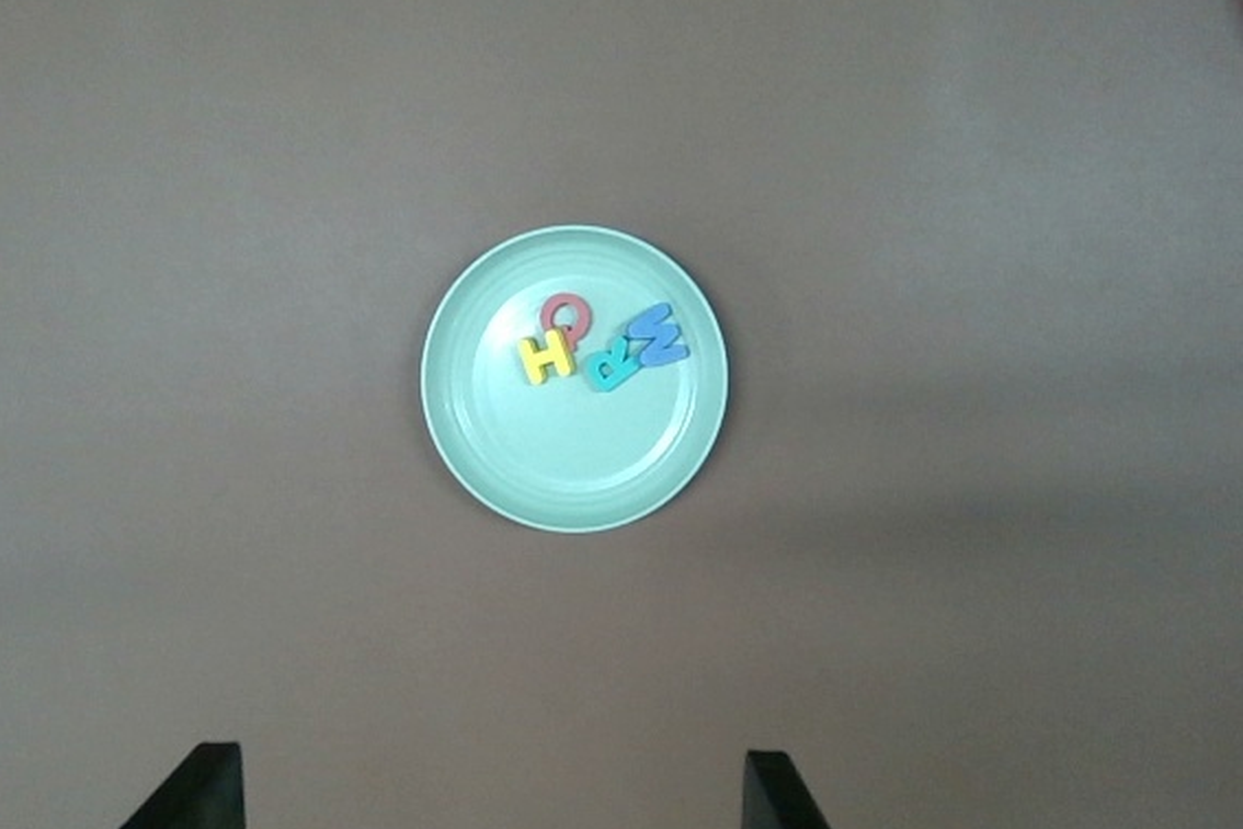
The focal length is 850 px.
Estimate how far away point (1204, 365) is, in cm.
54.9
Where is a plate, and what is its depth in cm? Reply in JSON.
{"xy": [582, 446], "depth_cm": 57.9}
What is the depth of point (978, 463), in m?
0.569
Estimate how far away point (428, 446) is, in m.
0.593
